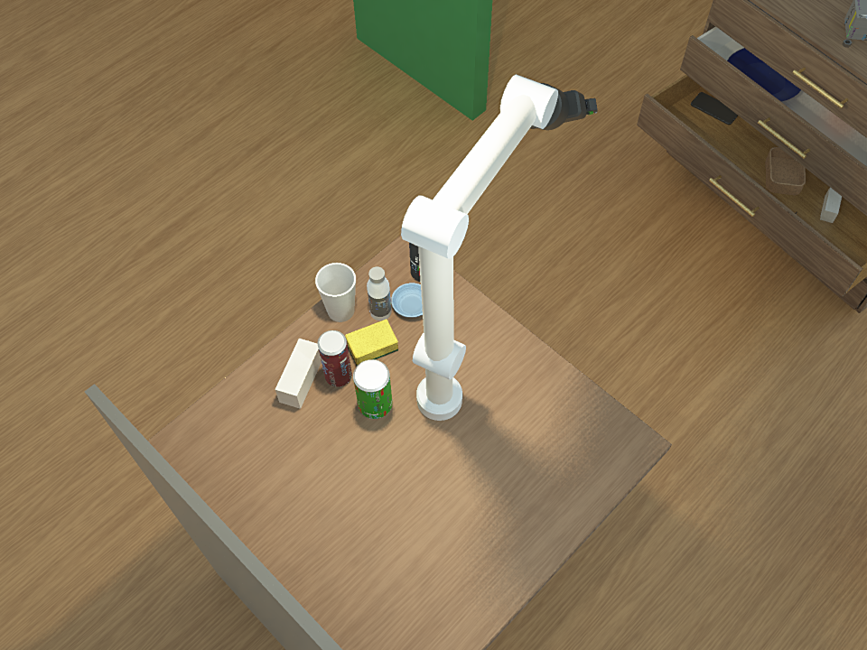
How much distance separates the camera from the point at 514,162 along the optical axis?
3155mm

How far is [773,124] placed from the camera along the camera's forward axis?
2579mm

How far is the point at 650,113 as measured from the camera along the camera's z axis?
9.053 ft

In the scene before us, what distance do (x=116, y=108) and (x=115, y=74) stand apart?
6.79 inches

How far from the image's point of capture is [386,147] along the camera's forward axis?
3.194m

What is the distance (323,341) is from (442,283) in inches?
15.64

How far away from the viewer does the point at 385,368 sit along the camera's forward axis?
167.8 centimetres

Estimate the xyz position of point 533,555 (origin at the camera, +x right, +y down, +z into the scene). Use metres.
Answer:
(0.175, 0.404, 1.625)

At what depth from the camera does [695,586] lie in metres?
2.417

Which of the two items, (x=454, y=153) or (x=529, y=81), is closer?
(x=529, y=81)

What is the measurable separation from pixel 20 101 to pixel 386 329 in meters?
2.194

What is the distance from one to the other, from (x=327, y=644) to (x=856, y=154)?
2.065m

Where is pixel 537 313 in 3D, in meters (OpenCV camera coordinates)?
(0.320, -0.035, 2.847)

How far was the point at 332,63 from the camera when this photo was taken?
3.404 meters

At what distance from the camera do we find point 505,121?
141.9 cm

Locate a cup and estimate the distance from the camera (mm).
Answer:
[337,284], 1856 mm

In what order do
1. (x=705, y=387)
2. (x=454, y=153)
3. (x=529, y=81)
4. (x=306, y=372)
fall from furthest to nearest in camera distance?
(x=454, y=153) > (x=705, y=387) > (x=306, y=372) > (x=529, y=81)

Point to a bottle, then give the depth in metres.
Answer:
(378, 294), 1.790 metres

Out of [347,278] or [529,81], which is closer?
[529,81]
